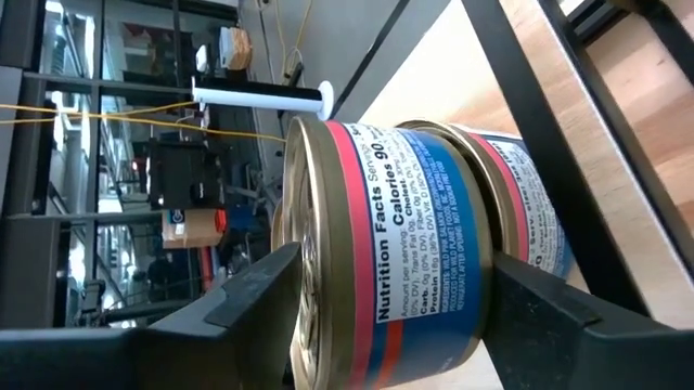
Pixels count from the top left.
Measure the sideways offset of the gold-lidded can @ 528,236 from the jaws. (in cm)
right 4.0
